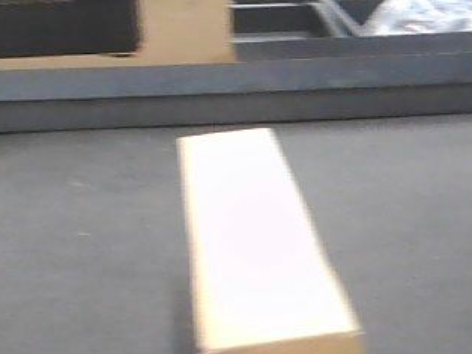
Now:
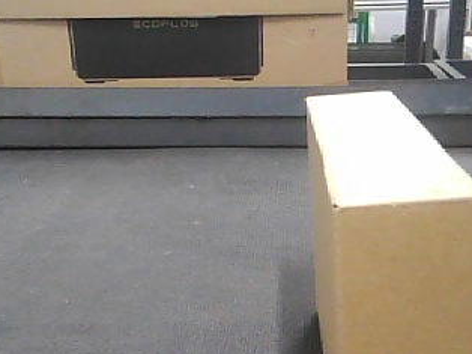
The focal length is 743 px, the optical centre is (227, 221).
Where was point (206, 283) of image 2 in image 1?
[96, 314]
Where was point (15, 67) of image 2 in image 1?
out of view
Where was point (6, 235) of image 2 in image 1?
out of view
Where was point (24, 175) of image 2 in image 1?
out of view
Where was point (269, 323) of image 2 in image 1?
out of view
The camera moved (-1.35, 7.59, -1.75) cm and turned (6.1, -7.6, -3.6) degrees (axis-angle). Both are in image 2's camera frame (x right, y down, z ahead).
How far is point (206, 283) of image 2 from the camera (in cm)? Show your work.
Match in image 1: (96, 314)
Lens distortion: small
Without the rotation = (96, 314) rotated by (-6.1, 7.6, 3.6) degrees = (186, 388)
Shift in y = 388 - 283 = 105 px
Pixels from centre = 388 - 221 = 167 px
Depth = (focal length × move down - pixels from centre × move ahead) / shift = (743 × 7.59 - 167 × (-1.75)) / 105 = (5639.37 - (-292.25)) / 105 = 5931.62 / 105 = 56.5 cm
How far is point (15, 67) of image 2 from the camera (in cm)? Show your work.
Match in image 1: out of view, so can't triangulate
Depth ≈ 97.0 cm
